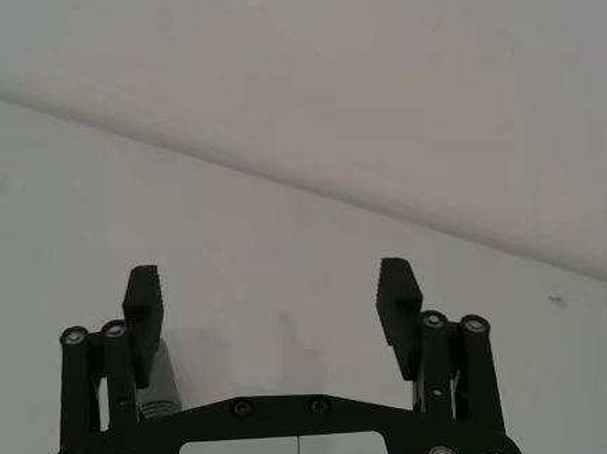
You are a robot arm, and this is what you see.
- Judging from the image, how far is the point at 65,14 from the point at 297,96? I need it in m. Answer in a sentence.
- The distance is about 0.191 meters.
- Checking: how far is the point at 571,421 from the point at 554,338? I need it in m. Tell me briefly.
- ~0.053 meters
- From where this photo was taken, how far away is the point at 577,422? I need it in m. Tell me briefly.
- 0.302 meters.
